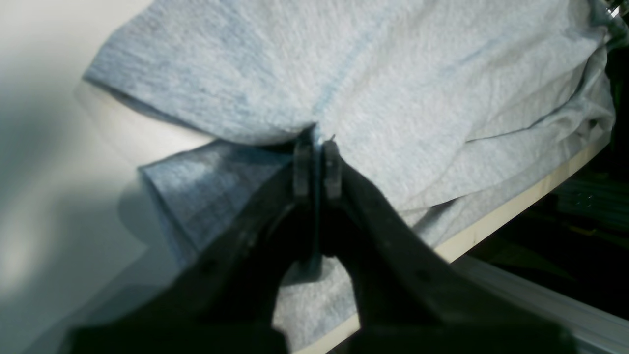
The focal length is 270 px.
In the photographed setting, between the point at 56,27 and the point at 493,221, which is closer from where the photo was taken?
the point at 56,27

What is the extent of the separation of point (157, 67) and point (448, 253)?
9.90 inches

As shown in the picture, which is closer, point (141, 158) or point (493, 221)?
point (141, 158)

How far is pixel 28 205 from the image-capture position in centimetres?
9.8

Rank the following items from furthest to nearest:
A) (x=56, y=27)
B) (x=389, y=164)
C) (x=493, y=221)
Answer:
(x=493, y=221), (x=389, y=164), (x=56, y=27)

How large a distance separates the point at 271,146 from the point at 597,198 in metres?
1.060

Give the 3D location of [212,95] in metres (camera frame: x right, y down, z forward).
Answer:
(-0.047, -0.037, 0.116)

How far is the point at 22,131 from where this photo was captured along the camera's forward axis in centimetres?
9.5

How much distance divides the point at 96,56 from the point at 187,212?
0.070 m

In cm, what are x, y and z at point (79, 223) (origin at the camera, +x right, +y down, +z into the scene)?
(-9.8, 1.8, 10.7)

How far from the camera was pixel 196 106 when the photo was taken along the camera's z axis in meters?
0.114

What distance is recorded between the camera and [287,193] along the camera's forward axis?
8.9 centimetres

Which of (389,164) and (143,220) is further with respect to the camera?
(389,164)

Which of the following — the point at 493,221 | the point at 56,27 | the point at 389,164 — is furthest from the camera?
the point at 493,221

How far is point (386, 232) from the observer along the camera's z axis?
0.071 metres

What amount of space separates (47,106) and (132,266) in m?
0.071

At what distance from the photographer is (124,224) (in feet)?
0.376

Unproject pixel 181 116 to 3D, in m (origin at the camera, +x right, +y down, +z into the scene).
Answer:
(-0.058, -0.027, 0.112)

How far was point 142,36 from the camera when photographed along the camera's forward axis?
106mm

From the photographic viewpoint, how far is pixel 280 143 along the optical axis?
0.439 feet

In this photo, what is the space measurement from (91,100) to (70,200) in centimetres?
4.1

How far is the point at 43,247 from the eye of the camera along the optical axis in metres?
0.102

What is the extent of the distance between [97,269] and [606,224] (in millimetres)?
1138
